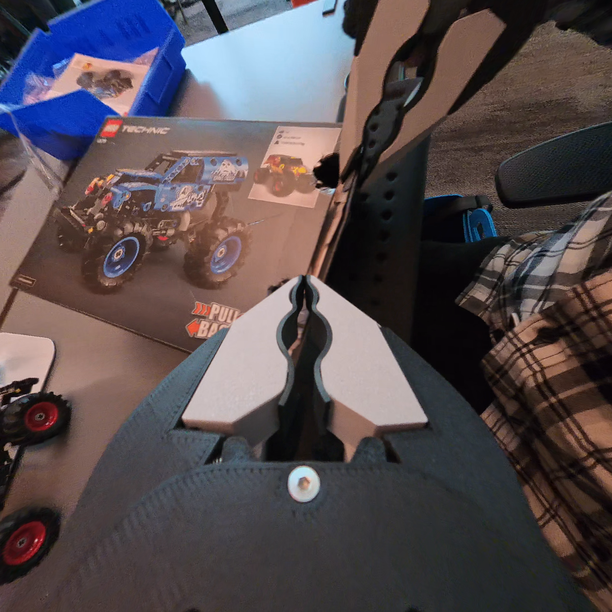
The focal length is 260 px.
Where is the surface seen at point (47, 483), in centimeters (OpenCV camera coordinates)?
(-29.4, 20.2, 29.3)

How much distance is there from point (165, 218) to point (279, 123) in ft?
0.384

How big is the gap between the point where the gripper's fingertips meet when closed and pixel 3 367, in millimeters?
503

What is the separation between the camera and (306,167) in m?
0.185

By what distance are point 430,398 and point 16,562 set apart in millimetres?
404

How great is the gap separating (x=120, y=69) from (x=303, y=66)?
0.335m

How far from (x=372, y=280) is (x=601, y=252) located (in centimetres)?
15.2

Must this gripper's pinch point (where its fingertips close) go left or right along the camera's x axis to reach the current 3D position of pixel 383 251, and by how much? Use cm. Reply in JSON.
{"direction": "right", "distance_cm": 6.8}

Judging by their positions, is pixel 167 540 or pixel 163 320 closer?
pixel 167 540

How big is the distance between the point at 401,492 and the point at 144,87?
0.561 metres

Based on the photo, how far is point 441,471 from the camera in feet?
0.179

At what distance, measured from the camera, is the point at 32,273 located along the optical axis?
22.1 centimetres

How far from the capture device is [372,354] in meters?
0.083

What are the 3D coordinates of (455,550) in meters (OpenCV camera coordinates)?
(0.024, 0.039, 0.041)

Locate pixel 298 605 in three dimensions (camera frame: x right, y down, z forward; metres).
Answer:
(-0.001, 0.043, 0.036)

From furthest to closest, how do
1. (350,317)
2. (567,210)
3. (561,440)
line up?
1. (567,210)
2. (561,440)
3. (350,317)

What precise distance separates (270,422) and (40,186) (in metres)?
0.731

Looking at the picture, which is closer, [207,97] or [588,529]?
[588,529]

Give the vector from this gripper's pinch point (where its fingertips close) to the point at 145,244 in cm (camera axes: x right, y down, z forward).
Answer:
(-12.4, -3.2, 4.7)

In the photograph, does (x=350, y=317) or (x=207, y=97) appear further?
(x=207, y=97)

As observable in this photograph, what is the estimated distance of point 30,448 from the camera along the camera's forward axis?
0.317 meters

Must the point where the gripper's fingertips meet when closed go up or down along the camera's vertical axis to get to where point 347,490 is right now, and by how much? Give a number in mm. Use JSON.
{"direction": "down", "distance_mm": 50}

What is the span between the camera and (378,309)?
0.214 m

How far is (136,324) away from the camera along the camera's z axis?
0.181 meters

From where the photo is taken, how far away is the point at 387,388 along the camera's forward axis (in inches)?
2.84

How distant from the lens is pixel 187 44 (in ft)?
6.444

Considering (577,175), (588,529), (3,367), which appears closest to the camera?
(588,529)
